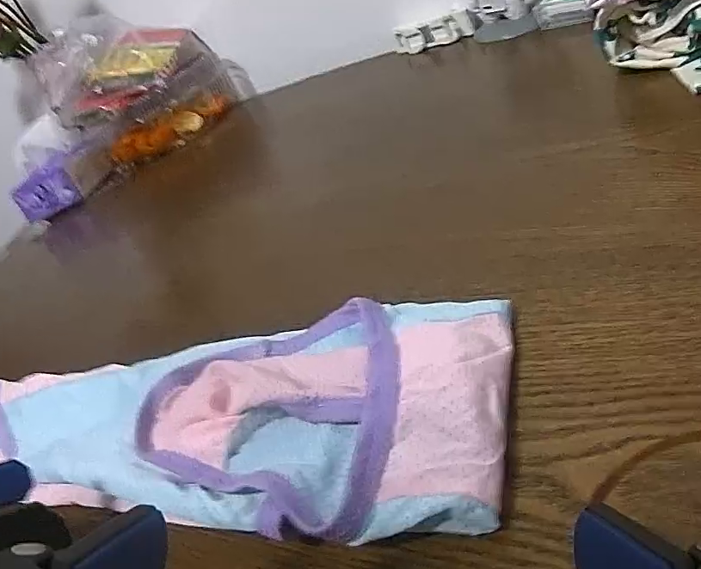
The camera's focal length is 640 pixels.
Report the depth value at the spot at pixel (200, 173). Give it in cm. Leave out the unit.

68.9

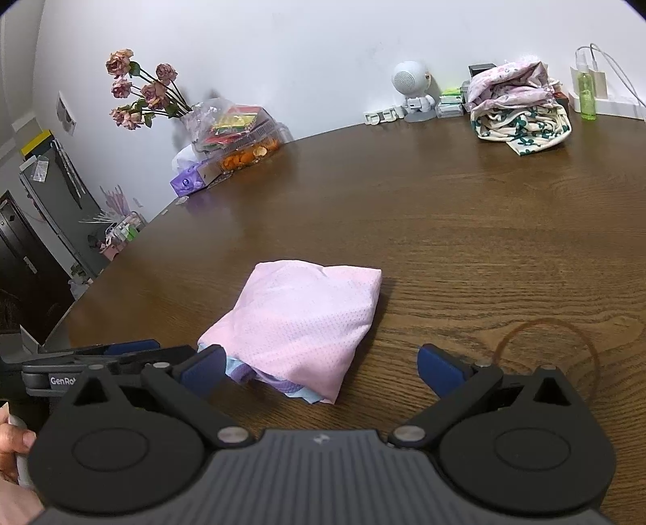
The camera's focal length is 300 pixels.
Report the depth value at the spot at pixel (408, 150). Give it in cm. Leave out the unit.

45.5

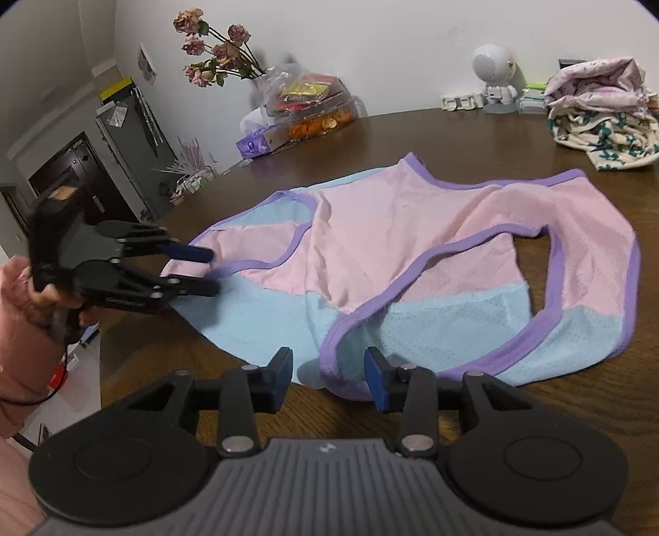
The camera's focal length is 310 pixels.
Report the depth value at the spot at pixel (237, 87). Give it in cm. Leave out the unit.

115.2

